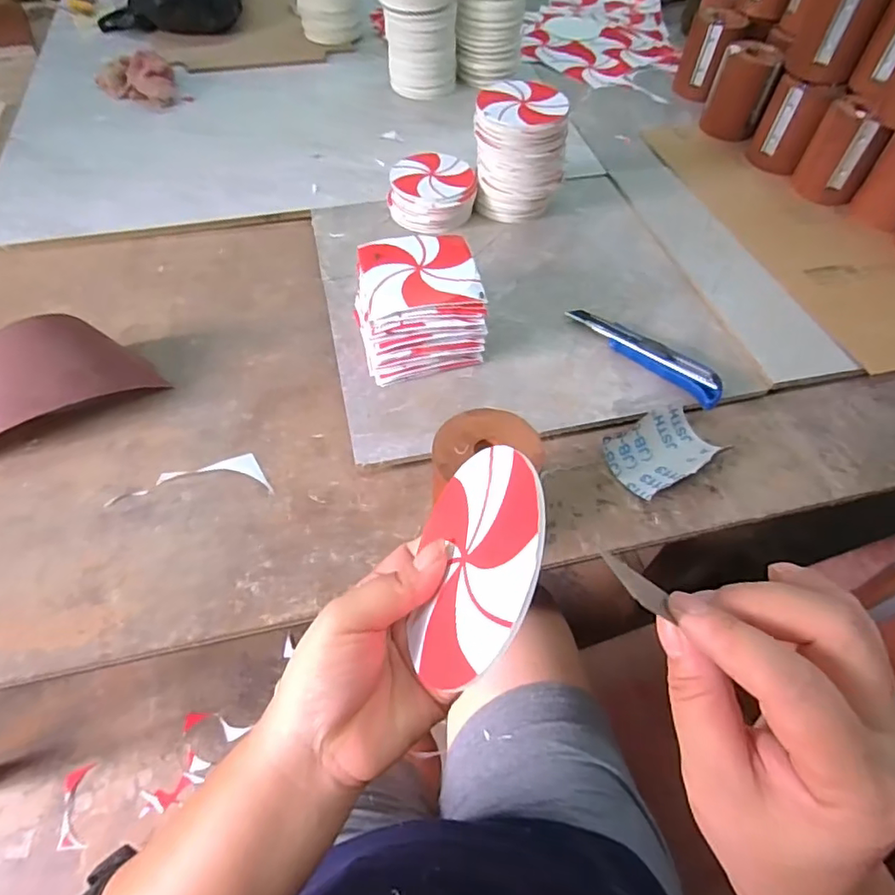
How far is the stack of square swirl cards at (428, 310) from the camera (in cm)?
54.0
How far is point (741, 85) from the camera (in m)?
0.757
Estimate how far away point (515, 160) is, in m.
0.617
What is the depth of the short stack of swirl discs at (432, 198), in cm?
68.9
